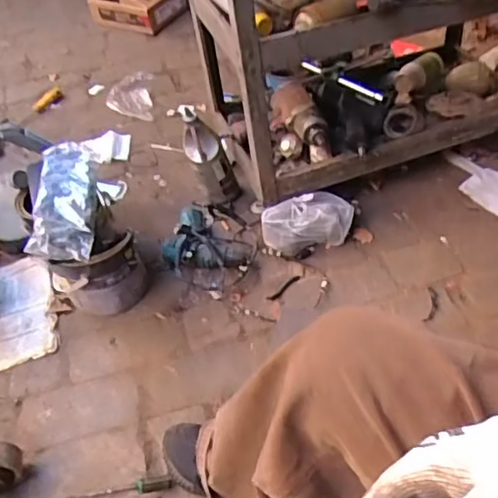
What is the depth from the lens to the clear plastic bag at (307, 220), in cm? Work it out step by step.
Edges: (262, 234), (354, 212)
True size across the line of sight ≈ 20.0 cm
Size in pixels = √((354 - 262)² + (234 - 212)²) = 95 px
Focal length ≈ 590 px
Distance from the camera = focal length · true size / size in pixels = 590 · 20.0 / 95 = 124.2 cm
